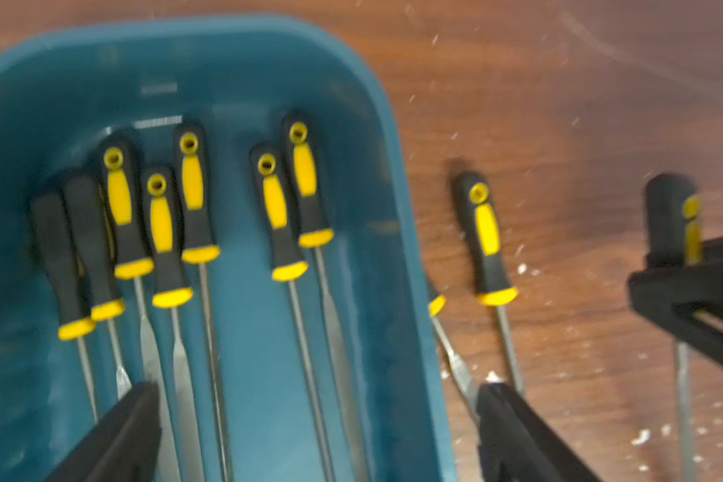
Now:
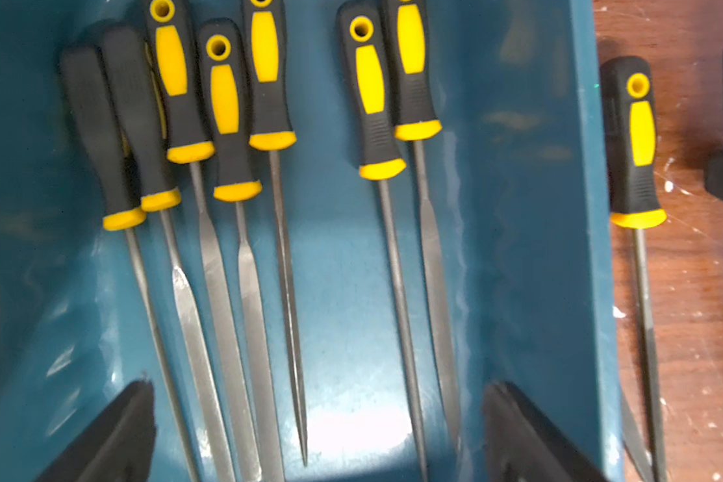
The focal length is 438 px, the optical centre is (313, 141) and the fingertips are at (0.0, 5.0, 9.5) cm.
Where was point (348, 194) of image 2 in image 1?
[263, 292]
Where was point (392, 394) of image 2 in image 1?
[312, 471]
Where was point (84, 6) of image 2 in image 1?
[52, 158]
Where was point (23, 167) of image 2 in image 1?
out of view
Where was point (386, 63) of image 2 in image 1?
[287, 188]
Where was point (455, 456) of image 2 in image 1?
out of view
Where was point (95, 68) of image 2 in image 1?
[58, 207]
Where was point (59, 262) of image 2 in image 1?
[18, 371]
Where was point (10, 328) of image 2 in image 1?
out of view
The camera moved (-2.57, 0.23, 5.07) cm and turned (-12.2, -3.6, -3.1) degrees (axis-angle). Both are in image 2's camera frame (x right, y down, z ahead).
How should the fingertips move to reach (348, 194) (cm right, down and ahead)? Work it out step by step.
In image 1: (263, 292)
Lens distortion: small
Without the rotation = (263, 292) rotated by (12.2, 3.6, 3.1) degrees = (287, 191)
Disparity in x = 287 - 348 = -61 px
Pixels from centre = 287 - 313 = -26 px
Depth = (focal length * move right - pixels from centre * move ahead) / disparity = (438 * (-2.57) - (-26) * 5.07) / (-61) = (-1125.66 - (-131.82)) / (-61) = -993.84 / (-61) = 16.3 cm
Right of the camera = (x - centre x) * depth / focal length = (348 - 313) * 16.3 / 438 = 1.3 cm
Down from the camera = (y - centre y) * depth / focal length = (194 - 141) * 16.3 / 438 = 2.0 cm
Offset = (right, down, depth) - fingertips = (1.3, 2.0, 16.3) - (0.0, 5.0, 9.5) = (1.3, -3.0, 6.8) cm
Would closing now pinch that exact spot? no
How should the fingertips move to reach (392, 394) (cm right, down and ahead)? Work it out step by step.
In image 1: (312, 471)
Lens distortion: small
Without the rotation = (312, 471) rotated by (12.2, 3.6, 3.1) degrees = (325, 344)
Disparity in x = 325 - 392 = -67 px
Pixels from centre = 325 - 313 = 12 px
Depth = (focal length * move right - pixels from centre * move ahead) / disparity = (438 * (-2.57) - 12 * 5.07) / (-67) = (-1125.66 - 60.84) / (-67) = -1186.5 / (-67) = 17.7 cm
Right of the camera ≈ 3.2 cm
Down from the camera ≈ 9.5 cm
Offset = (right, down, depth) - fingertips = (3.2, 9.5, 17.7) - (0.0, 5.0, 9.5) = (3.2, 4.5, 8.2) cm
Would closing now pinch that exact spot? no
